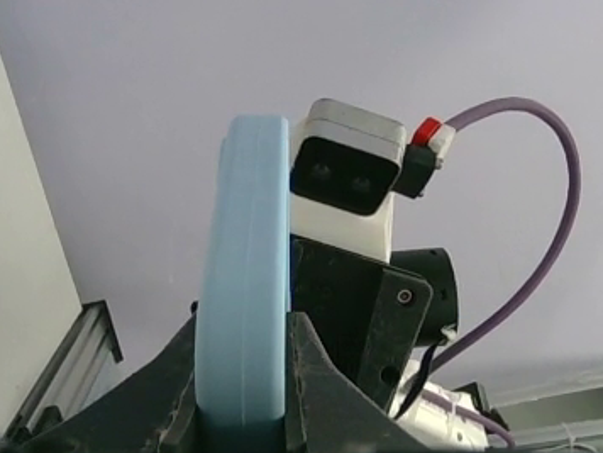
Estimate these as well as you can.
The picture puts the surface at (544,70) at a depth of 32.2 in.
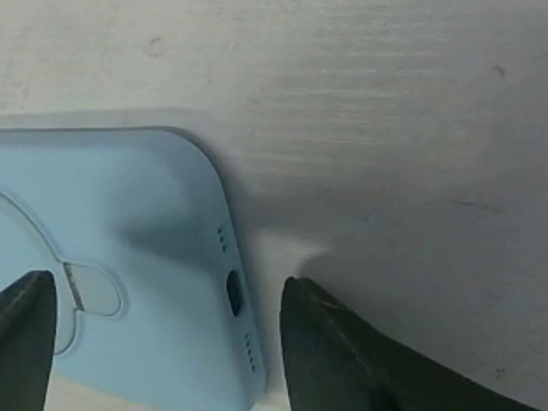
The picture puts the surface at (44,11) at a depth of 6.0 in.
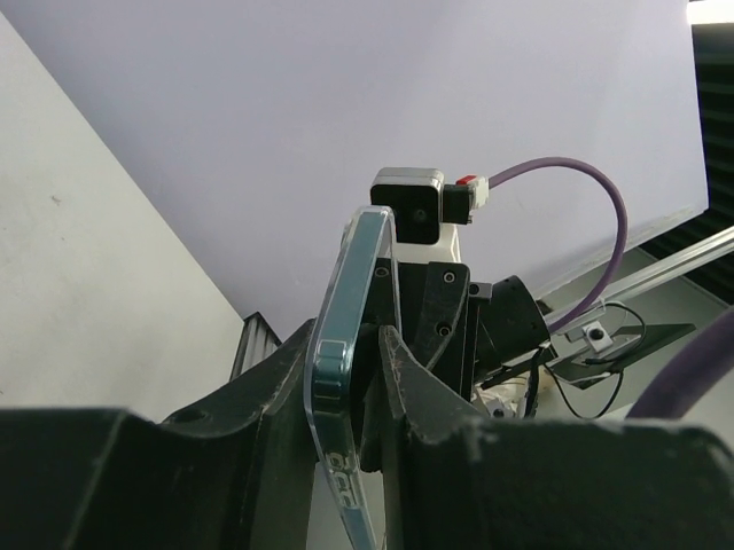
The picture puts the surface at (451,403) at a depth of 3.3 in.
